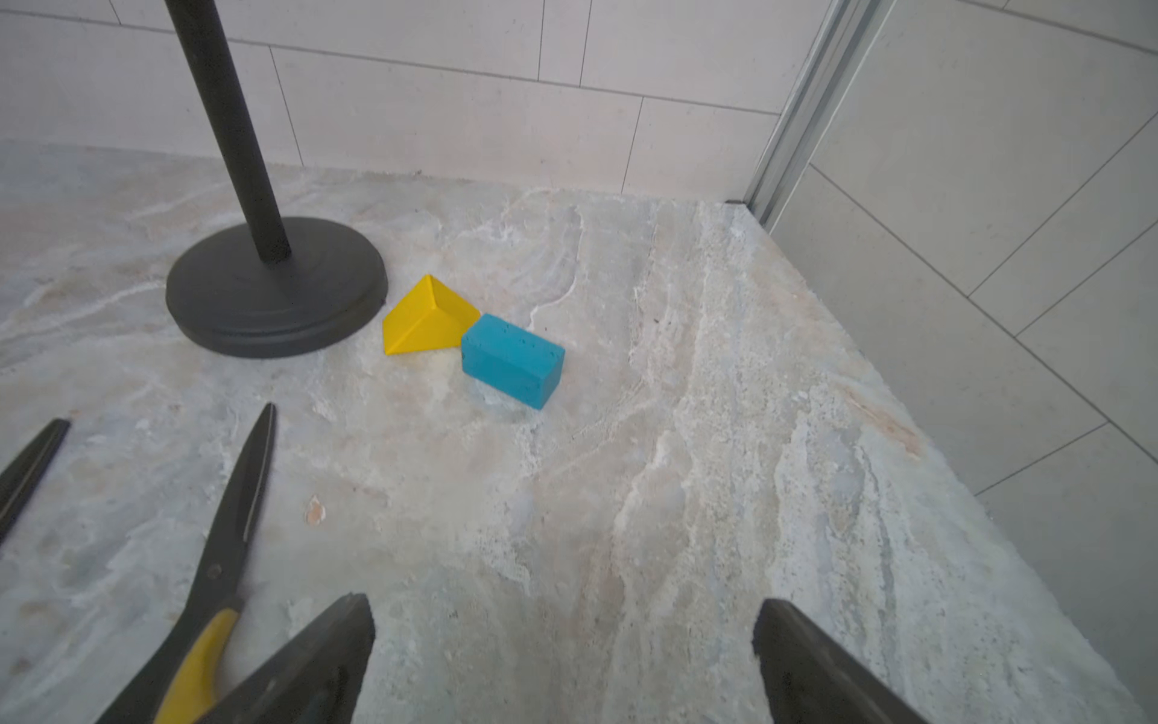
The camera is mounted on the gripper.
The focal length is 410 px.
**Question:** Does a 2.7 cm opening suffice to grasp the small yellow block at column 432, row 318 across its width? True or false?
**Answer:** False

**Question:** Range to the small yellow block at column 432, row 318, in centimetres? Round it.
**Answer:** 23 cm

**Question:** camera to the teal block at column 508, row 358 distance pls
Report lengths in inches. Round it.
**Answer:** 8 in

